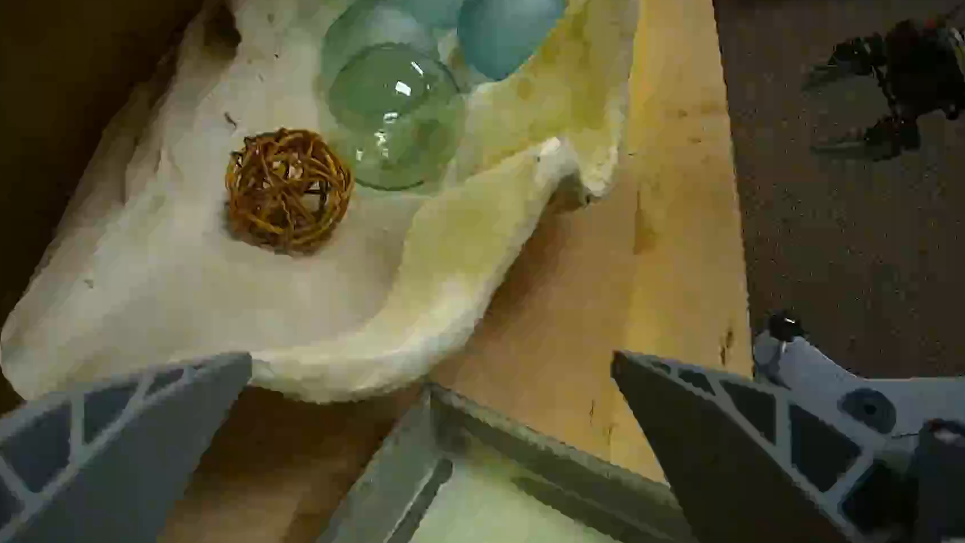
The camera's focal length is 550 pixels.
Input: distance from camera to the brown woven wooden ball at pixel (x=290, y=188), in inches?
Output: ~13.2 in
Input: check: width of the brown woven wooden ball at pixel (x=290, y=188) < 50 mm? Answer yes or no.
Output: no
